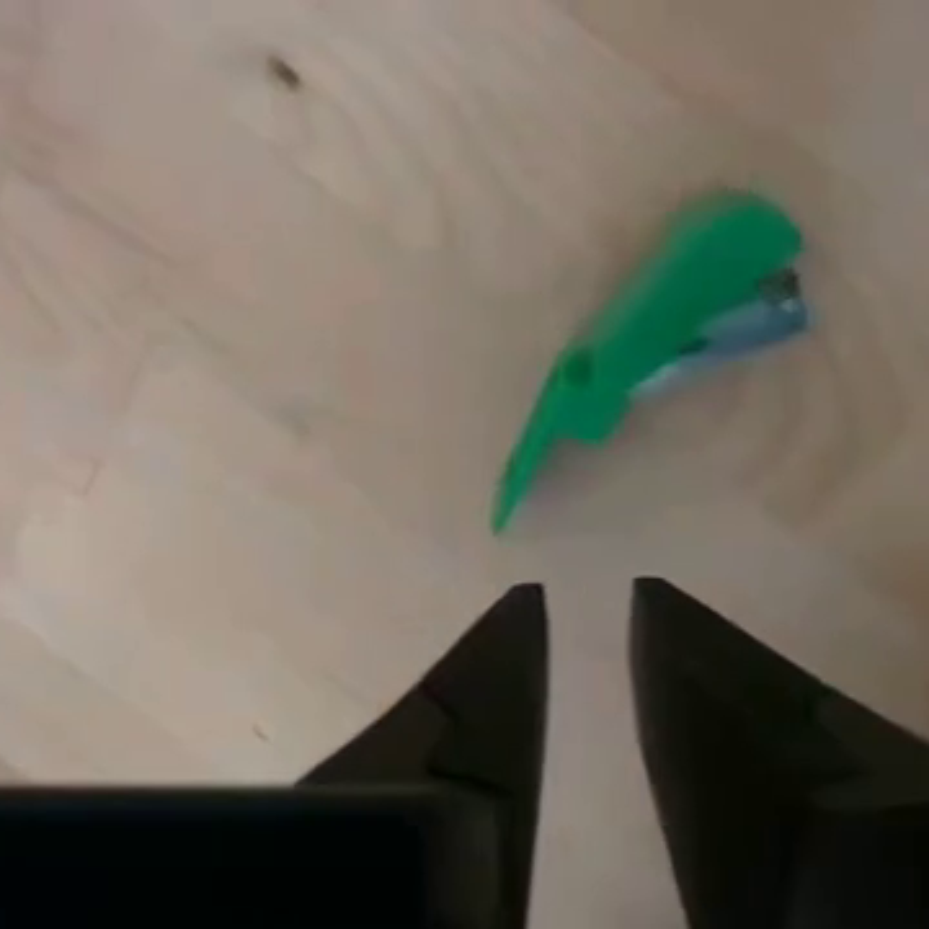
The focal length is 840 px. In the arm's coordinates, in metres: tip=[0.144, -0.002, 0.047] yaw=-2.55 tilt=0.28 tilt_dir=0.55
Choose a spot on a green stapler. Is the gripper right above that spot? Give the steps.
Green stapler: pixel (651, 347)
Spot straight below the gripper: (639, 476)
Error right in the image ≈ 0.001 m
Error up in the image ≈ 0.026 m
Image right, in the arm's axes = (cos(yaw), sin(yaw)) = (cos(-2.55), sin(-2.55)) = (-0.830, -0.558)
Image up, in the arm's axes = (-sin(yaw), cos(yaw)) = (0.558, -0.830)
Move = error right × image right + error up × image up = 0.001 × (-0.830, -0.558) + 0.026 × (0.558, -0.830) = (0.014, -0.022) m
Goal = tip + move = (0.144, -0.002) + (0.014, -0.022) = (0.158, -0.024) m
Length of the move = √(0.014² + (-0.022)²) = 0.026 m
Lined up (within 0.02 m)? 0.026 ≥ 0.02, so no
